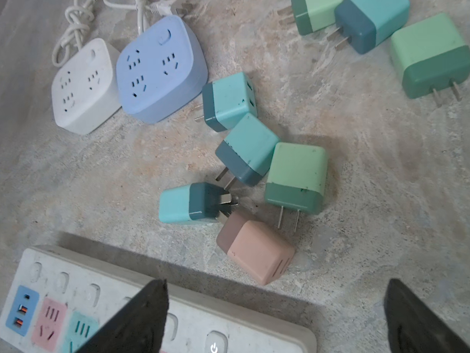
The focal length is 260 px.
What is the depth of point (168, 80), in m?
0.26
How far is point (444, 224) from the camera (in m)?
0.17
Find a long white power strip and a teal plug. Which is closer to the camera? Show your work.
Long white power strip: pixel (68, 291), depth ~ 23.2 cm
Teal plug: pixel (194, 202), depth ~ 20.0 cm
Compare the depths: 20.0 < 23.2
Closer to the camera: teal plug
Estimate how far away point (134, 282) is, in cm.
21.6
